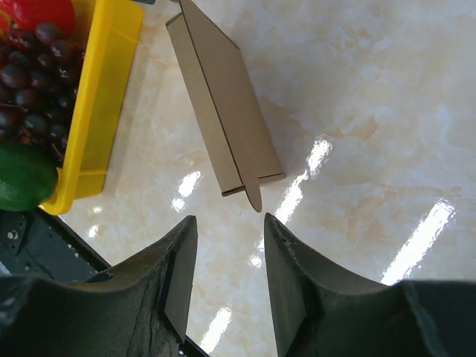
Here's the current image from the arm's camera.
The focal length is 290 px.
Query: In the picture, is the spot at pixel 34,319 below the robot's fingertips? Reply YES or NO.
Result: YES.
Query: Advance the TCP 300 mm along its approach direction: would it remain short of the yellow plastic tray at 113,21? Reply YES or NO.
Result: NO.
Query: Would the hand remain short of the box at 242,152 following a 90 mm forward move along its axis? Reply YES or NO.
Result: NO.
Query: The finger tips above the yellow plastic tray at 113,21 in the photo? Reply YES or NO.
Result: NO.
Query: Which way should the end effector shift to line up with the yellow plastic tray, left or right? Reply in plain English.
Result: Looks like left.
